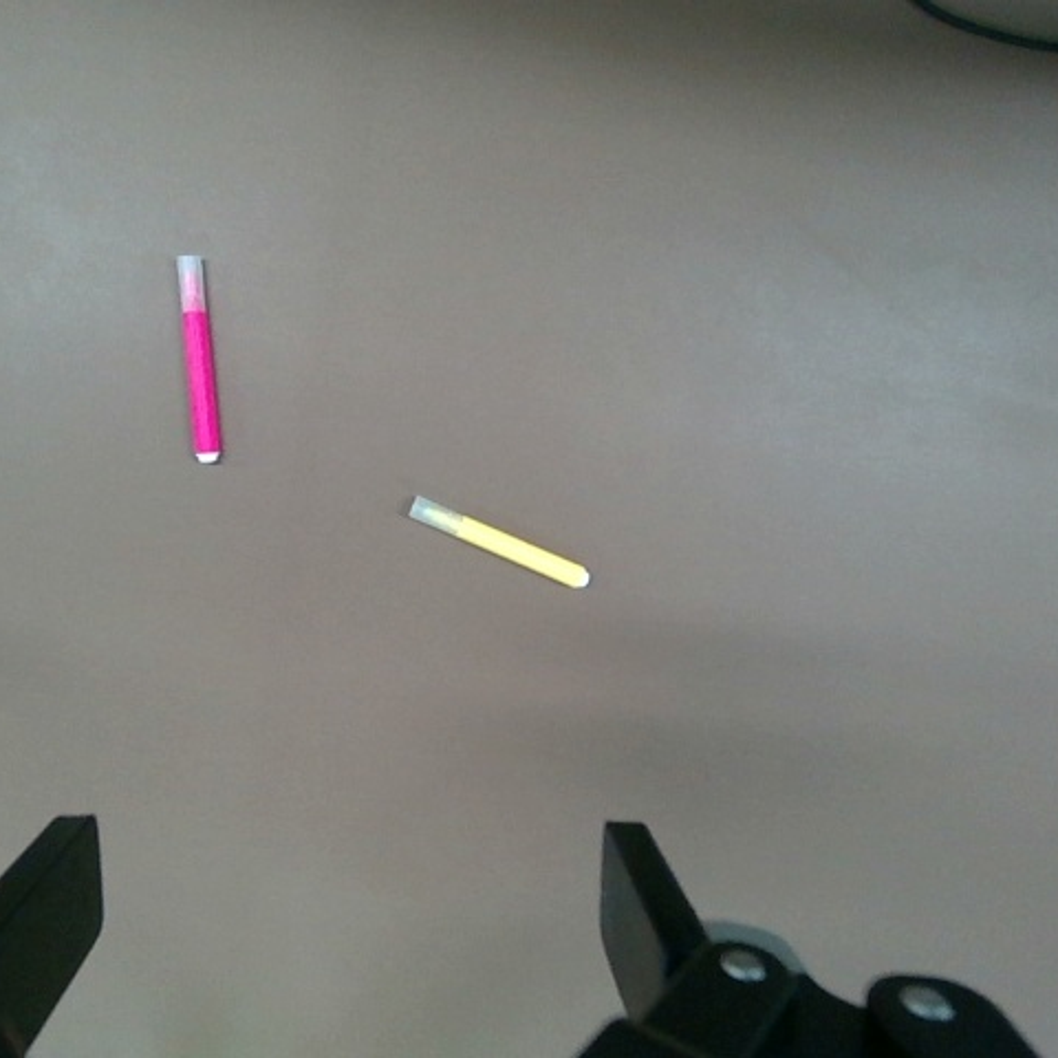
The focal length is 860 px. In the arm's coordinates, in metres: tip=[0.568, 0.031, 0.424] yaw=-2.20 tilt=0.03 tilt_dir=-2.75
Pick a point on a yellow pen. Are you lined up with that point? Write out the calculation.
Yellow pen: at (488, 538)
Spot straight below the gripper: (379, 537)
Error right in the picture ≈ 0.074 m
Error up in the picture ≈ -0.002 m
Picture right, in the arm's axes = (cos(yaw), sin(yaw)) = (cos(-2.20), sin(-2.20)) = (-0.589, -0.808)
Picture up, in the arm's axes = (-sin(yaw), cos(yaw)) = (0.808, -0.589)
Move = error right * picture right + error up * picture up = 0.074 * (-0.589, -0.808) + (-0.002) * (0.808, -0.589) = (-0.045, -0.059) m
Target = tip + move = (0.568, 0.031) + (-0.045, -0.059) = (0.523, -0.028) m
Length of the move = sqrt((-0.045)^2 + (-0.059)^2) = 0.074 m
Lined up (within 0.02 m)? 0.074 >= 0.02, so no
